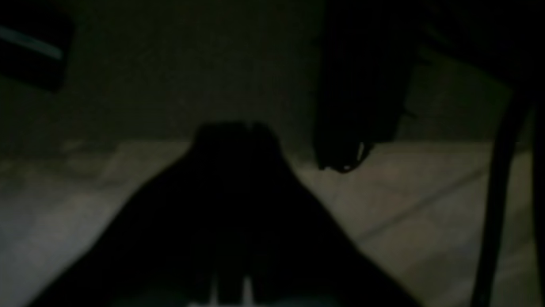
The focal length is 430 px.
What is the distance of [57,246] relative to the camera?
779mm

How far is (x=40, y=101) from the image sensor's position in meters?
0.615

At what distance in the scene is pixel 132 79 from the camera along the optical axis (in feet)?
1.974

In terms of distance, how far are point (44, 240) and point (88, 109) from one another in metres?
0.317

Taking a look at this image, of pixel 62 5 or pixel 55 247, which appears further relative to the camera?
pixel 55 247

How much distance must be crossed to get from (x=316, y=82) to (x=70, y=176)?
42.7 cm

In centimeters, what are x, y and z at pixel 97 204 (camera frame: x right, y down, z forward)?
(-30.7, 8.9, 72.5)

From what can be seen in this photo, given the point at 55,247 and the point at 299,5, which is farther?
the point at 55,247

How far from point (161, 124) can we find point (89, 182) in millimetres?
178

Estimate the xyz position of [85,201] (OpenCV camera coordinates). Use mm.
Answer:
(-327, 84, 720)

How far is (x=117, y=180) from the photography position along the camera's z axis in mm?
697

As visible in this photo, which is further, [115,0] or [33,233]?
[33,233]

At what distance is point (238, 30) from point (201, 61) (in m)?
0.066

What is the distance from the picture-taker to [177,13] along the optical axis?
55.4 centimetres

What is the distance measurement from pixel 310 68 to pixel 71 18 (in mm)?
324

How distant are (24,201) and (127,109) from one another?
0.283 meters

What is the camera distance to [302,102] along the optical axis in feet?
2.066

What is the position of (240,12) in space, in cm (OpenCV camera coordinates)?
(-4.3, -17.9, 55.9)

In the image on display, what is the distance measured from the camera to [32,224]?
0.748 metres

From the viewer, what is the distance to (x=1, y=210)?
28.62 inches

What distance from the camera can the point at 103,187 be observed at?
70.6 centimetres
